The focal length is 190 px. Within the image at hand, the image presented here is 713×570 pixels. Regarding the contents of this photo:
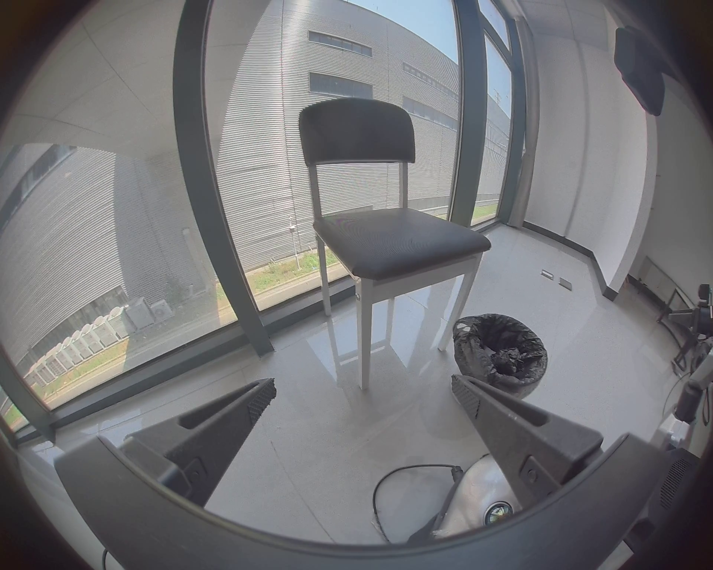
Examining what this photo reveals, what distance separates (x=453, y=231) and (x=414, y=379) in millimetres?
475

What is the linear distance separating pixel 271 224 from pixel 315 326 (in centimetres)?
44.0

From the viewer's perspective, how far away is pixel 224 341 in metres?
0.63

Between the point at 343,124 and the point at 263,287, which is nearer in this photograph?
the point at 343,124

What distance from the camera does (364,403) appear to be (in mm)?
528

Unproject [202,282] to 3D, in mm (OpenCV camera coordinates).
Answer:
(-541, -13, 565)

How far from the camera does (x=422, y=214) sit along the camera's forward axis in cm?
58.0

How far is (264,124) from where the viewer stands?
45.3 cm

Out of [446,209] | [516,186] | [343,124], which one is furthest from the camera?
[516,186]

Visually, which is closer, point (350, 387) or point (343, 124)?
point (343, 124)

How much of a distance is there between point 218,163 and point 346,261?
513mm

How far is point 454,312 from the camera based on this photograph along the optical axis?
568mm

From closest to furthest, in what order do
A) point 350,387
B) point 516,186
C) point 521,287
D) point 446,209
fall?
point 350,387 → point 521,287 → point 446,209 → point 516,186

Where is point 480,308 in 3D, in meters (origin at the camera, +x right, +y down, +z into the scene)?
(0.623, 0.112, 0.860)

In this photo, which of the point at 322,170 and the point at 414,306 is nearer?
the point at 322,170

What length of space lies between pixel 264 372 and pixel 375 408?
0.40m

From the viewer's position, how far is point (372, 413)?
1.653 ft

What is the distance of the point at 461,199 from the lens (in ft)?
4.02

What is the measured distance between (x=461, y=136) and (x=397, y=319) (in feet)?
4.28

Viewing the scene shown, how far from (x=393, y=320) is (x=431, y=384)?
318 mm

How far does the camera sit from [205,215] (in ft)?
1.20

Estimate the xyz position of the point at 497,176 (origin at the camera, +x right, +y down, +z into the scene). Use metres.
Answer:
(1.615, -1.262, 1.699)

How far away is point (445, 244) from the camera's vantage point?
378 mm
